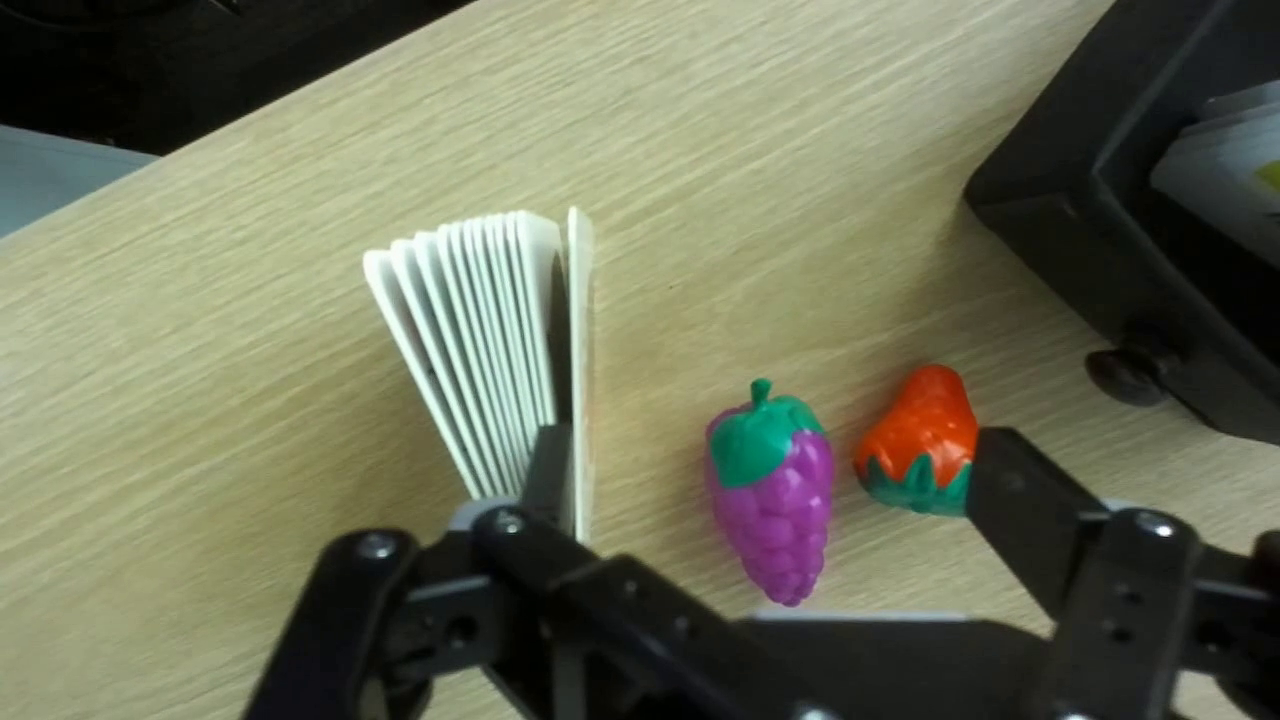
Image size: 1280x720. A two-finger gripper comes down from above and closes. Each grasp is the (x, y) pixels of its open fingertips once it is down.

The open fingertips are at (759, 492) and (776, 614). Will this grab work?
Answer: No

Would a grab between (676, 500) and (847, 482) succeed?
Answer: Yes

